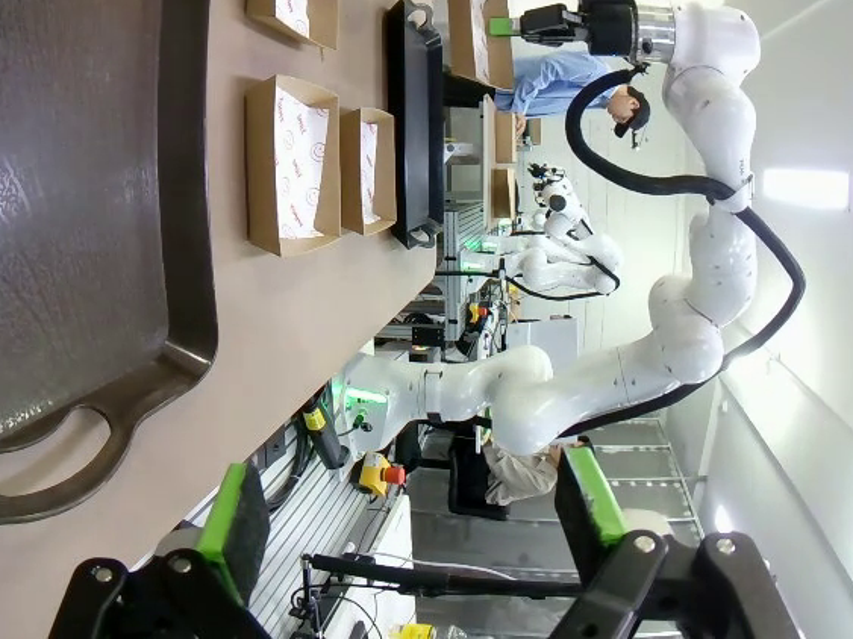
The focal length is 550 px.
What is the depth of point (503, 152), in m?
2.60
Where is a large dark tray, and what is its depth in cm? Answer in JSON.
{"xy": [414, 47], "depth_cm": 83.6}
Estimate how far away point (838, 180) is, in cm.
234.9
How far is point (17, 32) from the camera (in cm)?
18.6
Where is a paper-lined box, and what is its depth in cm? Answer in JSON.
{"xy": [293, 211], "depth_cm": 50.0}
